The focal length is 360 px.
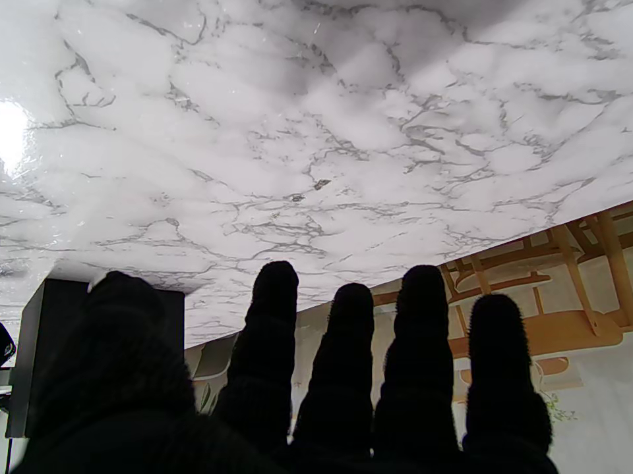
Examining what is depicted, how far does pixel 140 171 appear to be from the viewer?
224 millimetres

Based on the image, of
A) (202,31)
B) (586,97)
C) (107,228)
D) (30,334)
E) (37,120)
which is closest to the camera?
(202,31)

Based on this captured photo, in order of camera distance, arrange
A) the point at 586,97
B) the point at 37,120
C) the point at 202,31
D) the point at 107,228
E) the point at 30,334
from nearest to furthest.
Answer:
the point at 202,31 < the point at 37,120 < the point at 586,97 < the point at 107,228 < the point at 30,334

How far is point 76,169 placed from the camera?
214 millimetres

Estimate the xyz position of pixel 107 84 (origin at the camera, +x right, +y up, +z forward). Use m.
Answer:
(-0.092, 0.067, 0.164)

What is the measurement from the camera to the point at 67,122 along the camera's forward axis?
7.13 inches

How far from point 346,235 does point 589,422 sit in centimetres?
42.0

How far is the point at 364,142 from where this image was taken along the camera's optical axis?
0.223m

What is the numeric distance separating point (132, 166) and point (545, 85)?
0.780 ft

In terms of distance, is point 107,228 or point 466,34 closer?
point 466,34

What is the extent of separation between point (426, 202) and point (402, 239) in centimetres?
8.2

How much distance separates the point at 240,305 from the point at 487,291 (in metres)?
0.396

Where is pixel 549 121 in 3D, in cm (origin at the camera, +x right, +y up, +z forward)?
(14.6, 7.2, 22.4)

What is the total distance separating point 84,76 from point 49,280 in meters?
0.286

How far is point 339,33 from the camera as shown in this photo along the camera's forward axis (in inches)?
6.05

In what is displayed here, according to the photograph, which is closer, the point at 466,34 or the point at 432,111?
the point at 466,34

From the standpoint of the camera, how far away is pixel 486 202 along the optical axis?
319mm

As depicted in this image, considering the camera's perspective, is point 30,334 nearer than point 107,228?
No

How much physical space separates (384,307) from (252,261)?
0.362 m

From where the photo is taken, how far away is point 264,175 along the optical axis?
24.4 centimetres

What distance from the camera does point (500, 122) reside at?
22.0 centimetres

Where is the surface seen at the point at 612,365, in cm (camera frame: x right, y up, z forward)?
(39.7, -17.1, 46.1)

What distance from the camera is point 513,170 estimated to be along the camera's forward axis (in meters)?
0.273
